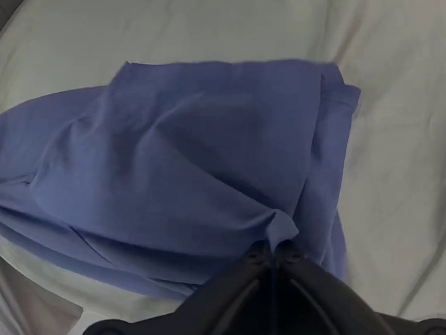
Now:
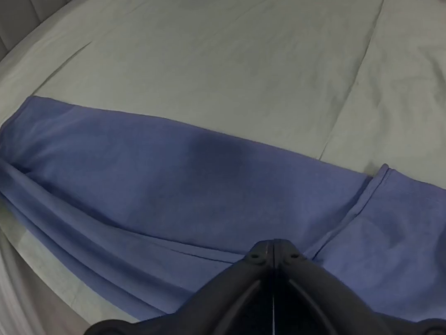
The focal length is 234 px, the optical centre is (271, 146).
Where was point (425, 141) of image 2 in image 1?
[211, 22]
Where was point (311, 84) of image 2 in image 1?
[114, 23]
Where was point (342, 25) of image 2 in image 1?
out of view
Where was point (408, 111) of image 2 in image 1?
[201, 1]
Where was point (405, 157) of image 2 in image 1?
[179, 47]
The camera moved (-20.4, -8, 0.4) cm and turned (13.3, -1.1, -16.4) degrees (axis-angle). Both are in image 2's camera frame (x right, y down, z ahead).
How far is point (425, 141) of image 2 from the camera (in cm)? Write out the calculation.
Same point in image 1: (211, 22)
Lens distortion: too large to triangulate
Depth ≈ 23.5 cm
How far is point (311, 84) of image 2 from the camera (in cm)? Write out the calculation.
Same point in image 1: (114, 23)
Lens distortion: too large to triangulate
Depth ≈ 27.4 cm
